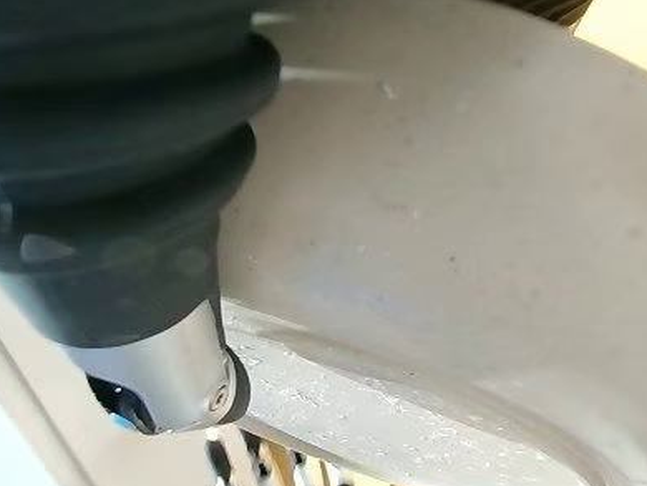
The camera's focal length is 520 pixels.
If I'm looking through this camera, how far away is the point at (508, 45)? ~0.073 metres
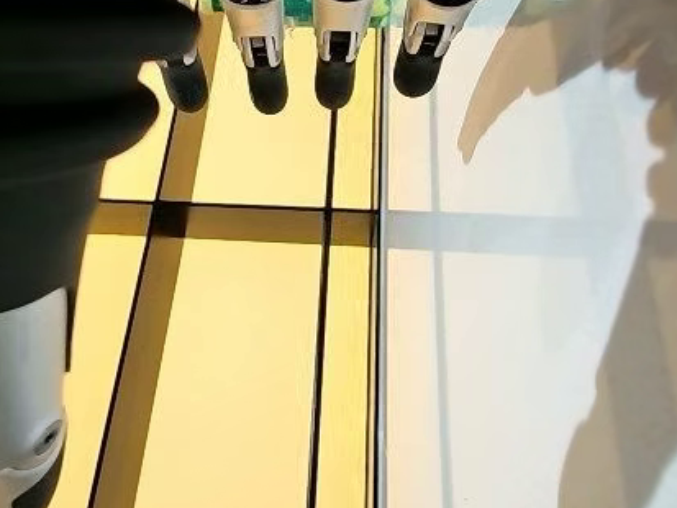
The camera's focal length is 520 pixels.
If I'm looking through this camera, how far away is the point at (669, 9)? ~0.166 metres
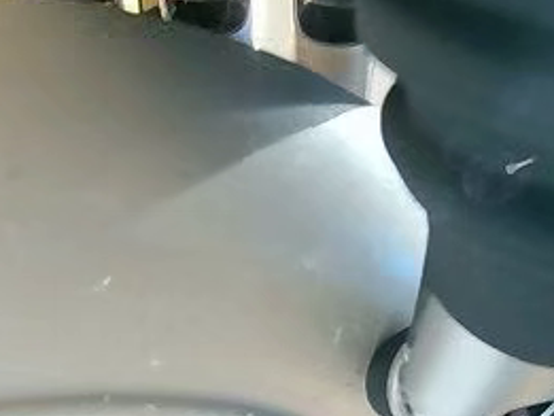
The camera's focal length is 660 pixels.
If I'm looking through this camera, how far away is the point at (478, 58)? ~0.053 metres
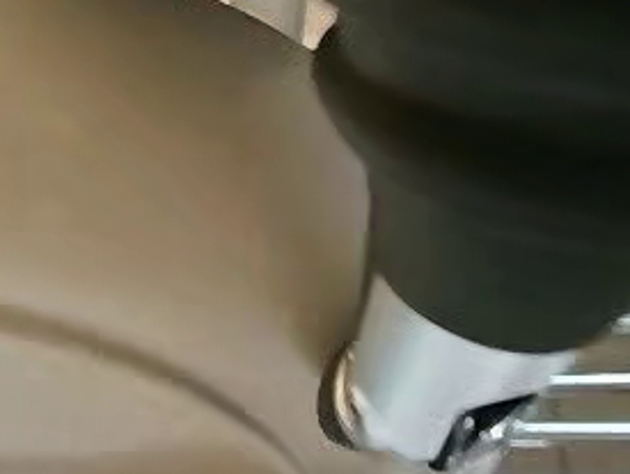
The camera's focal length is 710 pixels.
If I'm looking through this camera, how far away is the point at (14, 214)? ~0.083 metres
